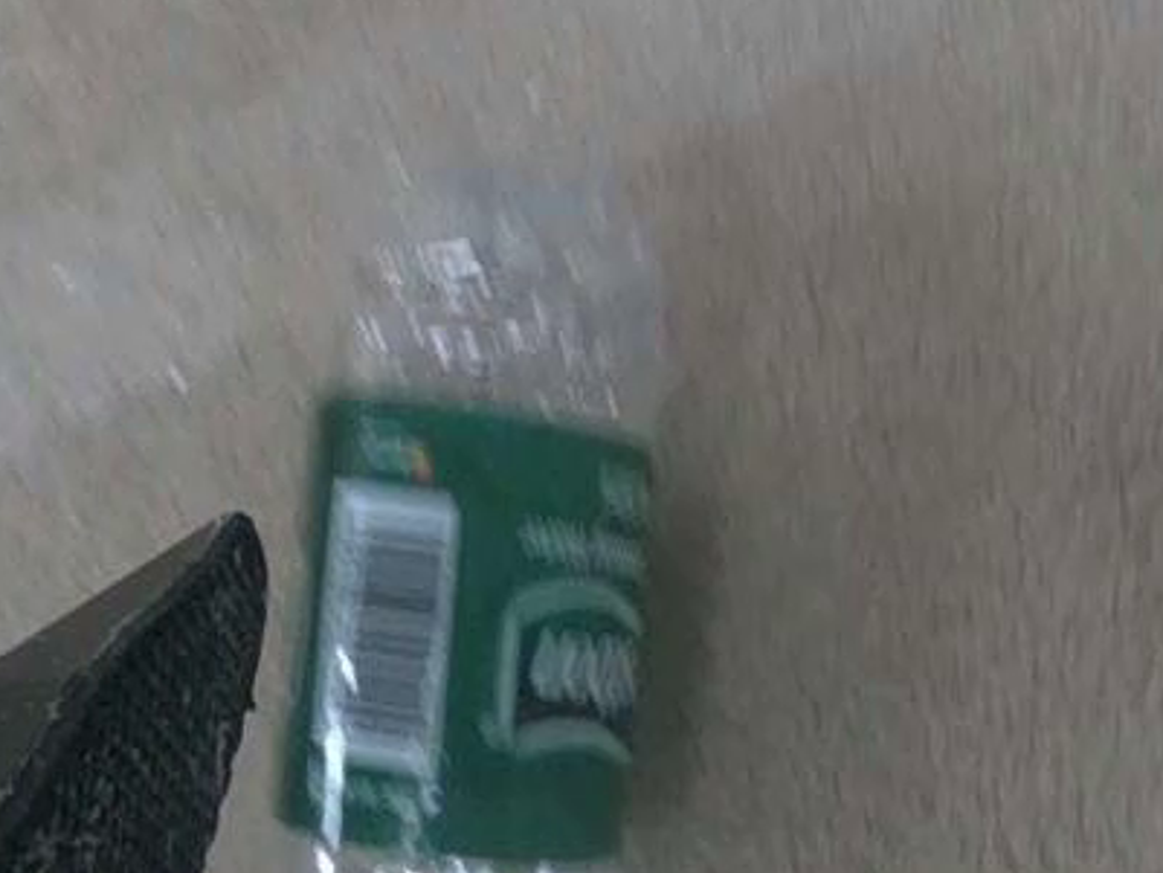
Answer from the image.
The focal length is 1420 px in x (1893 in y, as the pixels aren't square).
The distance between the lens and the green label near (479, 549) is 0.216 meters.
The real-world width of the green label near (479, 549) is close to 0.051 meters.
